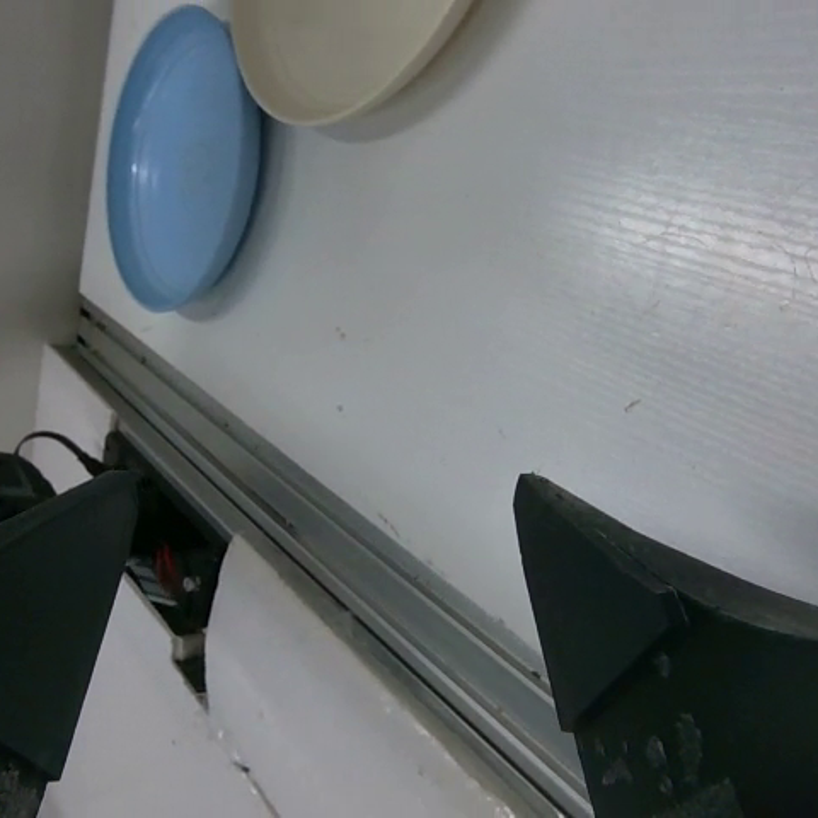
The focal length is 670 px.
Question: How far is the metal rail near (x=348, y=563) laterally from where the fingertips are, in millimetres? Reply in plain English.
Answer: 6 millimetres to the right or so.

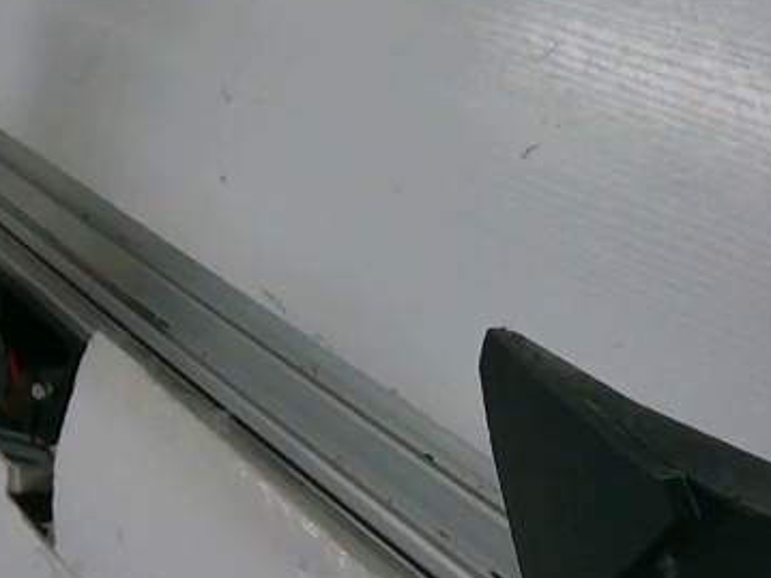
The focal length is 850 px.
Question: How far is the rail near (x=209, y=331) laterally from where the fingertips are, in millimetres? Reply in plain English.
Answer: 26 millimetres to the left or so.

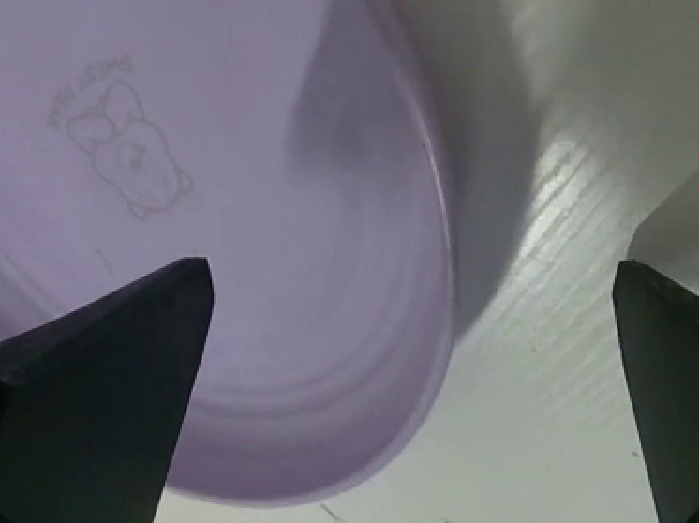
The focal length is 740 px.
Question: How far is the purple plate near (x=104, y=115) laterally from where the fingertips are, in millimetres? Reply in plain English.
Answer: 79 millimetres to the left or so.

